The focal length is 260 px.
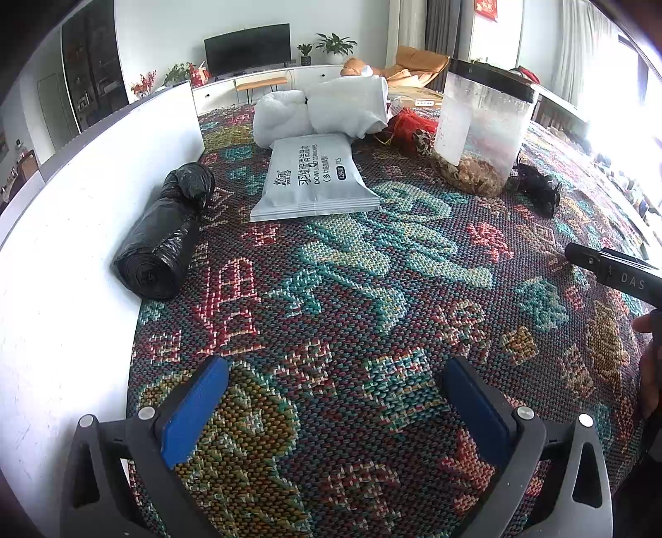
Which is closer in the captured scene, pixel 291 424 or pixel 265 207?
pixel 291 424

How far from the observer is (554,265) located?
0.518 feet

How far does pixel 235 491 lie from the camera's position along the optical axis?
0.079 metres

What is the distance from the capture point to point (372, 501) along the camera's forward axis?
78 millimetres

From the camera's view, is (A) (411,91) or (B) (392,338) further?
(A) (411,91)

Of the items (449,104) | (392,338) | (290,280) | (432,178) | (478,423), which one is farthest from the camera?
(432,178)

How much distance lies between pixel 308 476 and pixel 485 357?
0.349 ft

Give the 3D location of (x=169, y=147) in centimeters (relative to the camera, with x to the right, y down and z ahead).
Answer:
(-15.6, -13.0, 17.8)

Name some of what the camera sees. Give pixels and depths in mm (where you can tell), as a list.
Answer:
- white board [62,257]
- grey wipes pack [314,178]: 170 mm

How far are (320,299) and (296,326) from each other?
0.020 metres

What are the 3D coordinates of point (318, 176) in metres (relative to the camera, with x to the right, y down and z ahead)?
(-0.012, -0.078, 0.171)

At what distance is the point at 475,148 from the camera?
0.178 meters

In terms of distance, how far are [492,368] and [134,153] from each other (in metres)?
0.267

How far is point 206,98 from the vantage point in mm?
1856

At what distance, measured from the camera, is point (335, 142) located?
202 millimetres

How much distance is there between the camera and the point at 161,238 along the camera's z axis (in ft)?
0.381

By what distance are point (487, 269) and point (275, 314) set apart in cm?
14.2

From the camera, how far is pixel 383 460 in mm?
90
